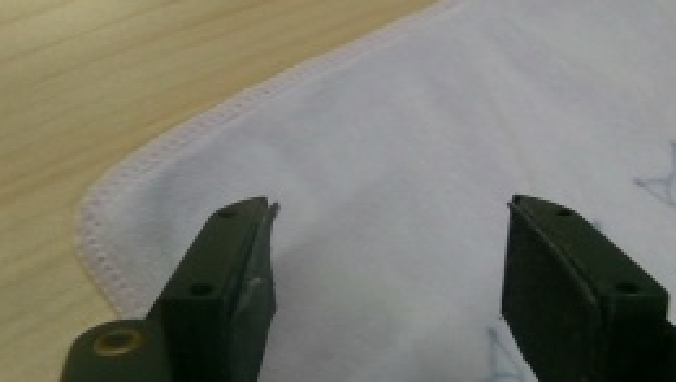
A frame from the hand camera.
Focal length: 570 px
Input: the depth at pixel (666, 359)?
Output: approximately 0.068 metres
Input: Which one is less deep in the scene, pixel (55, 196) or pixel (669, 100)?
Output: pixel (55, 196)
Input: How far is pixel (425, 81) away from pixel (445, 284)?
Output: approximately 0.067 metres
